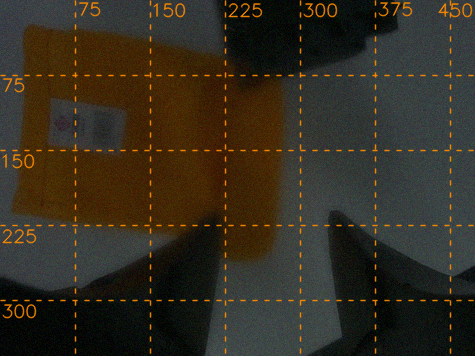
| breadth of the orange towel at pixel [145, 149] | 172 mm |
